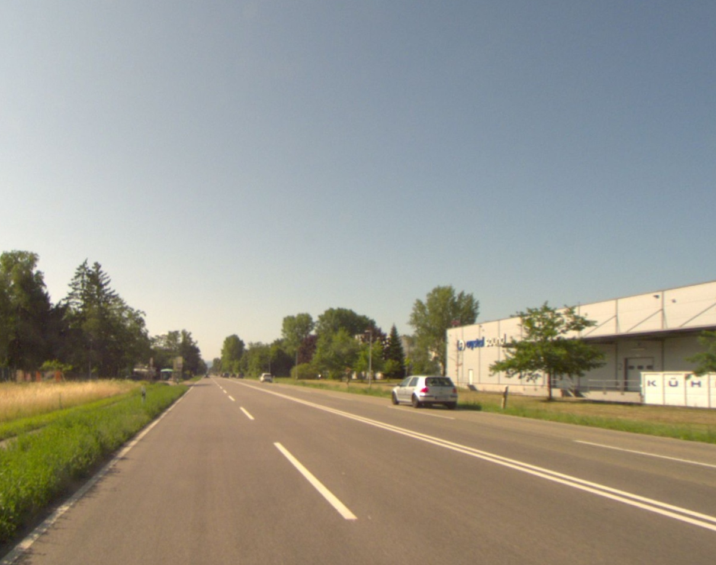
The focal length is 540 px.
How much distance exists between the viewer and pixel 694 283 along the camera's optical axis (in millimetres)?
51686

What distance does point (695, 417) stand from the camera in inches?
1068

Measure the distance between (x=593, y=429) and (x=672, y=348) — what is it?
39.3 metres

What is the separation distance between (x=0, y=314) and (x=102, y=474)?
2438 inches

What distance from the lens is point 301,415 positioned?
62.1 ft

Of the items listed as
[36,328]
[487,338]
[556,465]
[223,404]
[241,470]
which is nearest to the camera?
[241,470]

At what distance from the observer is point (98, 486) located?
6.94 meters

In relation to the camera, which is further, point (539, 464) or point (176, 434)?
point (176, 434)

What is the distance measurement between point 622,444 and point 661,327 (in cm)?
4396

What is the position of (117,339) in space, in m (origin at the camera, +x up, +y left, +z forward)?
(-6.74, 31.41, 65.30)

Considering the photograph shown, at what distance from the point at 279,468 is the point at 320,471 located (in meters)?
0.70

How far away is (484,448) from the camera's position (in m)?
11.6

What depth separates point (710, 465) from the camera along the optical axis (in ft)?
36.5

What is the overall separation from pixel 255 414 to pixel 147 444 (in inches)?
319

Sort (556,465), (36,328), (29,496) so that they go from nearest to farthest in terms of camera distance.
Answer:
(29,496), (556,465), (36,328)

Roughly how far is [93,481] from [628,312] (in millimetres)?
57114

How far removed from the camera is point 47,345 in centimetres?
5963

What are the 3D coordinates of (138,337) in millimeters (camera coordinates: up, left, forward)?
(-6375, 28156, 64545)

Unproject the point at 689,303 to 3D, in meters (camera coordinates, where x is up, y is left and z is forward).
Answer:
(-2.31, -24.44, 51.81)

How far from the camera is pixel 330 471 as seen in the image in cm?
855

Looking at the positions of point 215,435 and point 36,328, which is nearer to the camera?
point 215,435

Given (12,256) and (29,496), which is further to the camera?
(12,256)

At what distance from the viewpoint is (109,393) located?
31.6 m
